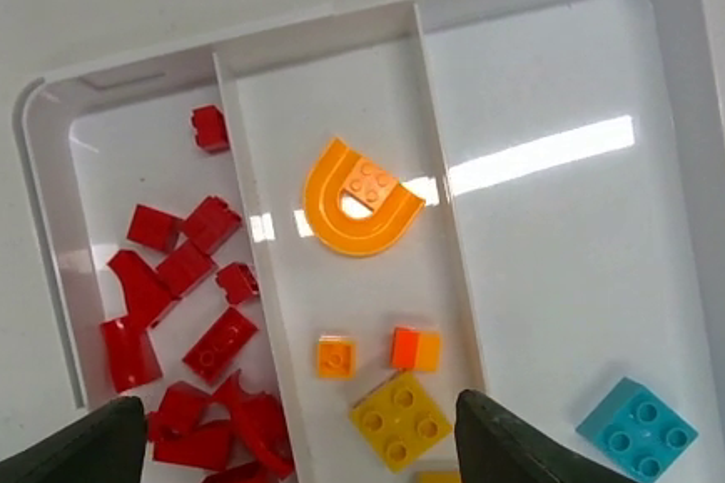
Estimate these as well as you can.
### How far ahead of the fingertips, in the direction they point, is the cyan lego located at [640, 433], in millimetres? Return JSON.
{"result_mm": 54}

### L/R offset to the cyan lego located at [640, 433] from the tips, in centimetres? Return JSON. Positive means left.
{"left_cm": -13.4}

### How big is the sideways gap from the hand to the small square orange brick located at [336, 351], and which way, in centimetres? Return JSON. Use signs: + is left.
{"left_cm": -1.2}

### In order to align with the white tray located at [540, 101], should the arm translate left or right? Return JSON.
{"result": "right"}

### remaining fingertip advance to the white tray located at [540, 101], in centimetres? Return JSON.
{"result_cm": 16.8}

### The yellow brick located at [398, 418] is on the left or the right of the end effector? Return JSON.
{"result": "right"}

